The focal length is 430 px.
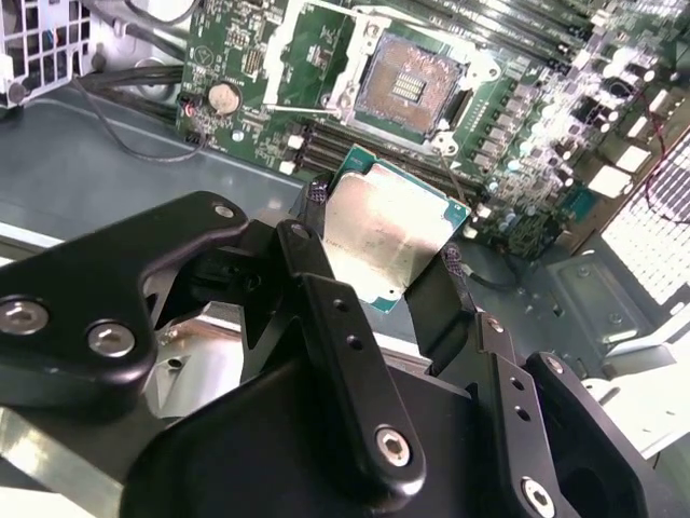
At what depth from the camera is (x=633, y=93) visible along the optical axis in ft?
0.87

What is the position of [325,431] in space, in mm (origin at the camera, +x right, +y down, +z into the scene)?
(-3, 28, 69)

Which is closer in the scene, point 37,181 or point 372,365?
point 372,365

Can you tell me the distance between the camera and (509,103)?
281 mm

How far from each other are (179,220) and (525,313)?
26.4 centimetres

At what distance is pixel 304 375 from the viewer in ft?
0.26

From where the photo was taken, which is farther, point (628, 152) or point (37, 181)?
point (628, 152)

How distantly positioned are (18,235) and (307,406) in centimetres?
17.4

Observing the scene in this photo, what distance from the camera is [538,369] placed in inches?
4.53

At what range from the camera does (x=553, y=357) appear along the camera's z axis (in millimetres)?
120

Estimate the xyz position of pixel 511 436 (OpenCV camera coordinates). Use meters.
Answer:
(0.032, 0.034, 0.080)

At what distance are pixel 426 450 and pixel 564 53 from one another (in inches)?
10.70

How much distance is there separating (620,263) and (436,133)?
0.15 metres

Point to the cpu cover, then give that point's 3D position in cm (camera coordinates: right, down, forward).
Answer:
[273, 56], at (-4.5, -12.8, 27.4)

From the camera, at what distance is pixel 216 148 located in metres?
0.31

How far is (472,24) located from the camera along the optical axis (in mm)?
259

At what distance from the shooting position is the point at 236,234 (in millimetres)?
104

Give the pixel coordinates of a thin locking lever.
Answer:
[305, 109]

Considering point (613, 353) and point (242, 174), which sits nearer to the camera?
point (613, 353)
